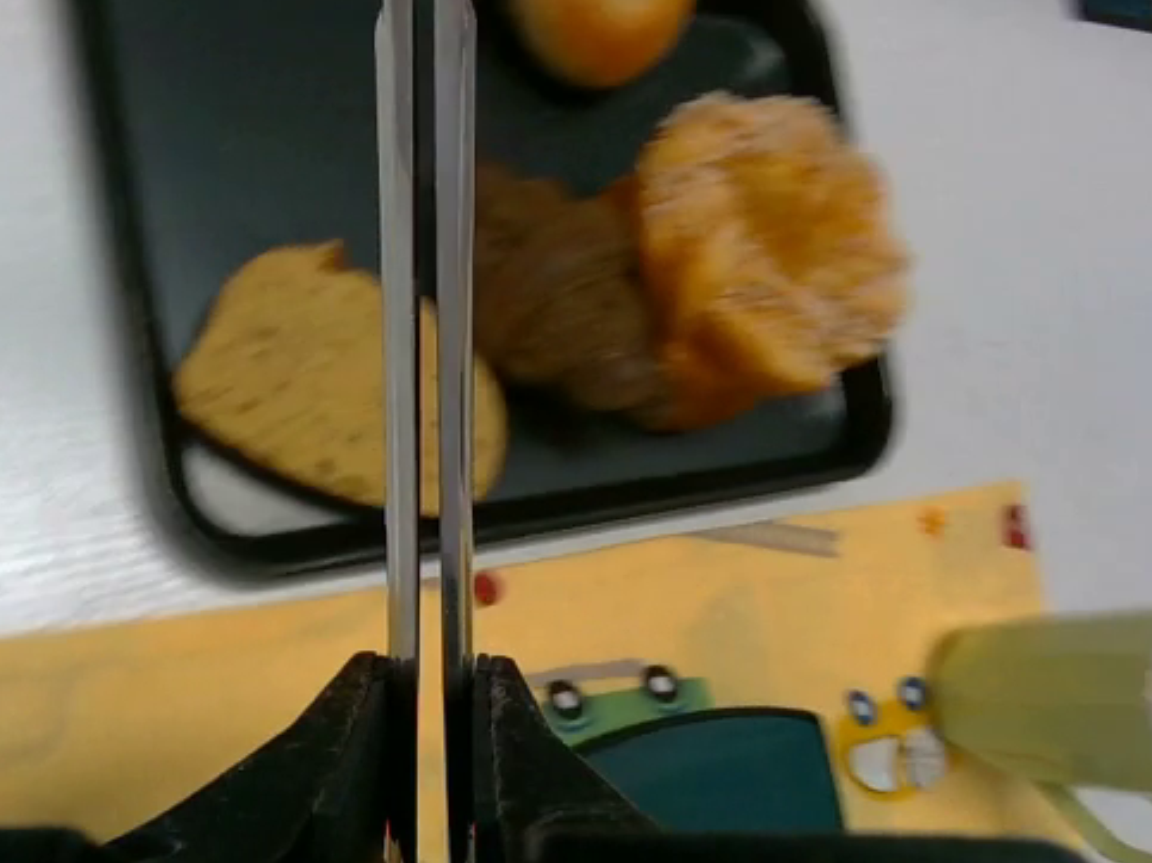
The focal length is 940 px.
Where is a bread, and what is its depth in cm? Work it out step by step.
Pixel: (595, 39)
Endpoints: (523, 39), (678, 39)
Span in the image = 678 − 523 = 155 px
Physical span ≈ 6.4 cm
Distance = focal length × physical span ÷ span in the image = 940 × 6.4 ÷ 155 = 38.8 cm
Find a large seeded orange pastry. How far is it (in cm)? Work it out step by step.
Pixel: (776, 263)
Endpoints: (765, 99), (778, 394)
Span in the image = √((778 − 765)² + (394 − 99)²) = 295 px
Physical span ≈ 11.2 cm
Distance = focal length × physical span ÷ span in the image = 940 × 11.2 ÷ 295 = 35.7 cm
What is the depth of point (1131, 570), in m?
0.549
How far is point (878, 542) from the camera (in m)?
0.458
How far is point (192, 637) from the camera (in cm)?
31.4
